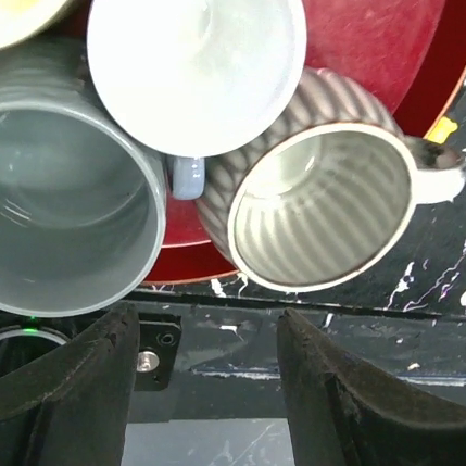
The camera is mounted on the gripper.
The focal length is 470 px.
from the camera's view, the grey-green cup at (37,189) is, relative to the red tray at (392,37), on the left.
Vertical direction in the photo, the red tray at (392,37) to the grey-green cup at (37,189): down.
